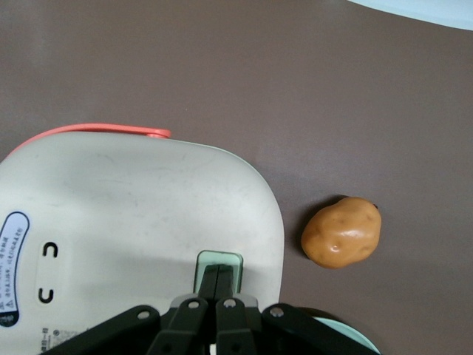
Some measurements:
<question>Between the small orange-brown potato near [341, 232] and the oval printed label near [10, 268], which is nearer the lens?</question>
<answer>oval printed label</answer>
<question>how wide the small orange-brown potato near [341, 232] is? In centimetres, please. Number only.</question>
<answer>6</answer>
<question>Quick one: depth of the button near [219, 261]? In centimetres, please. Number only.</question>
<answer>16</answer>
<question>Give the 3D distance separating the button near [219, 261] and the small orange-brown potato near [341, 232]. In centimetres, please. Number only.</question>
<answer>18</answer>
